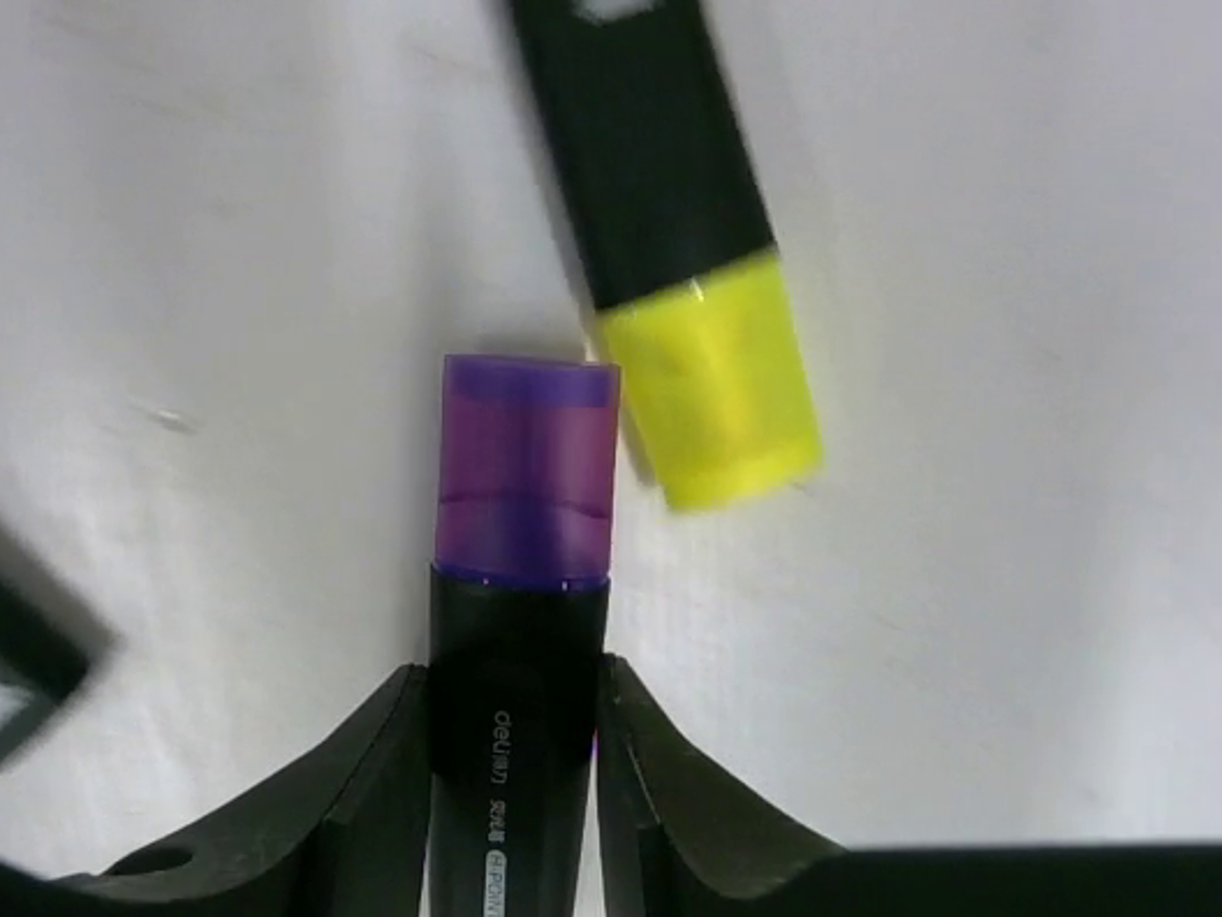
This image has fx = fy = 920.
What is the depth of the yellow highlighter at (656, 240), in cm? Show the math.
True size: about 2.5 cm
Edges: (585, 261), (765, 210)
Size in the image = sqrt((765 - 585)^2 + (261 - 210)^2) = 187 px
Depth = focal length * true size / size in the image = 920 * 2.5 / 187 = 12.3 cm
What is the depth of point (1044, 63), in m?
0.14
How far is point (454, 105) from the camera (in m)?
0.13
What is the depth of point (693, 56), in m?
0.12
